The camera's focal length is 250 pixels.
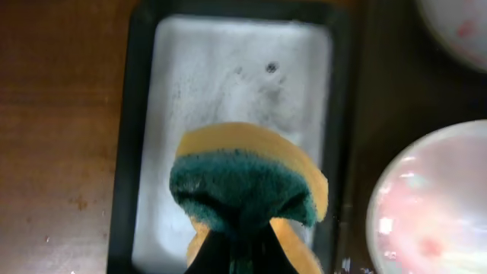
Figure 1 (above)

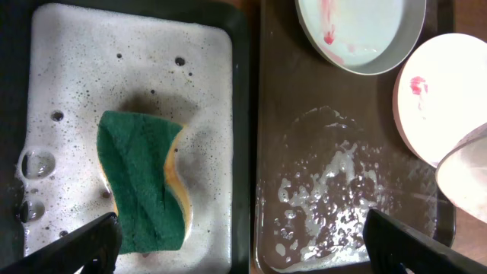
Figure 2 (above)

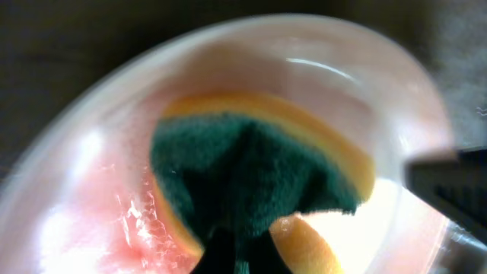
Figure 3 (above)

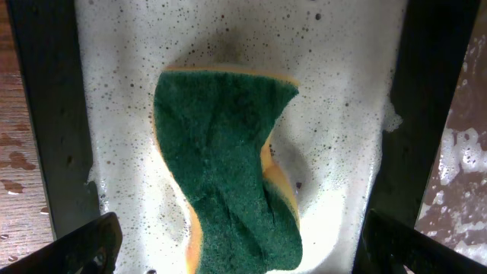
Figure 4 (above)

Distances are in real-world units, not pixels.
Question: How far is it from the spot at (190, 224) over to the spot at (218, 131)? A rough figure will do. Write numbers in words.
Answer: seven centimetres

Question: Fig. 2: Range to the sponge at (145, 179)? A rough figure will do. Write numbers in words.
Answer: twenty centimetres

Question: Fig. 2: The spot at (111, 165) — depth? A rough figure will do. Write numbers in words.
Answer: nineteen centimetres

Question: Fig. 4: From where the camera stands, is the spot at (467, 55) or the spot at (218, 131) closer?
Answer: the spot at (218, 131)

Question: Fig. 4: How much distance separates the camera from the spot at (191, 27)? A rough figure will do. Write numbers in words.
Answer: thirteen centimetres

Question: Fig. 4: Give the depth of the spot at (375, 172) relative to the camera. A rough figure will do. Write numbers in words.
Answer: eighteen centimetres

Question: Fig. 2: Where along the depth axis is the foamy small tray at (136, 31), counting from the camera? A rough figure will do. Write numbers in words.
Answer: twenty-three centimetres

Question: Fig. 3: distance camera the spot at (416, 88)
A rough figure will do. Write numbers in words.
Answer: twelve centimetres

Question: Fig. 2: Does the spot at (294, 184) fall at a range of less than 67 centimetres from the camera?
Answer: yes

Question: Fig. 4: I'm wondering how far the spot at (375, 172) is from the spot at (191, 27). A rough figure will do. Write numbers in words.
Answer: sixteen centimetres

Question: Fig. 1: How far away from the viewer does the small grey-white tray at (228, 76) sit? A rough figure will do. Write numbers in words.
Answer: twenty-five centimetres

